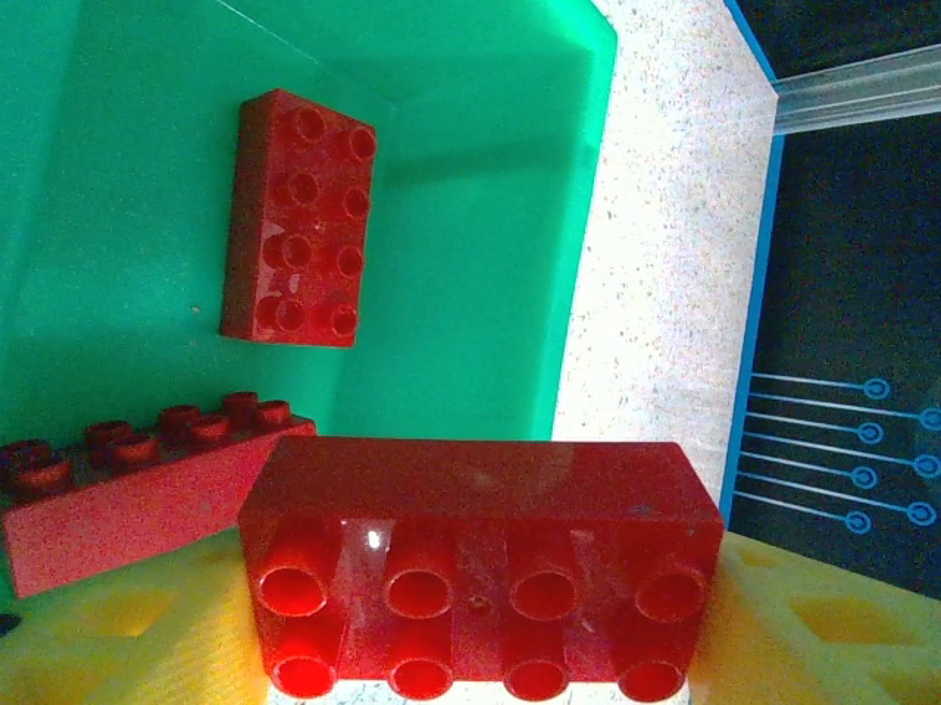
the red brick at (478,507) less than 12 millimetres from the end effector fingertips No.
